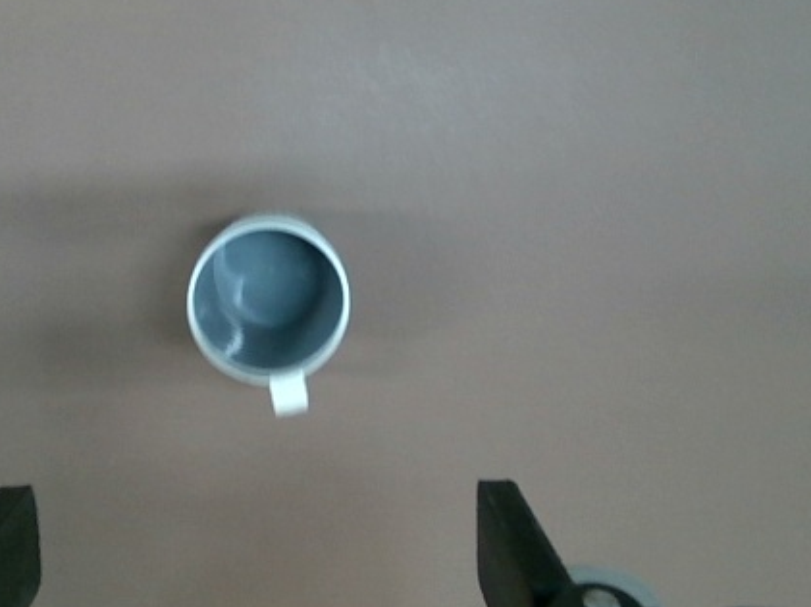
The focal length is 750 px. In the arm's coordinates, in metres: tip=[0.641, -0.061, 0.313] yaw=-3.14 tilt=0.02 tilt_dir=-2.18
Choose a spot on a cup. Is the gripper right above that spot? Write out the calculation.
Cup: pixel (266, 299)
Where the gripper would land: (278, 274)
Gap right in the image: about -0.007 m
Gap up in the image: about -0.016 m
Image right, in the arm's axes = (cos(yaw), sin(yaw)) = (cos(-3.14), sin(-3.14)) = (-1.000, -0.002)
Image up, in the arm's axes = (-sin(yaw), cos(yaw)) = (0.002, -1.000)
Move = gap right * image right + gap up * image up = -0.007 * (-1.000, -0.002) + (-0.016) * (0.002, -1.000) = (0.007, 0.016) m
New position = tip + move = (0.641, -0.061) + (0.007, 0.016) = (0.648, -0.045) m
Distance to move = sqrt(0.007^2 + 0.016^2) = 0.017 m
Lined up (within 0.02 m)? 0.017 < 0.02, so yes
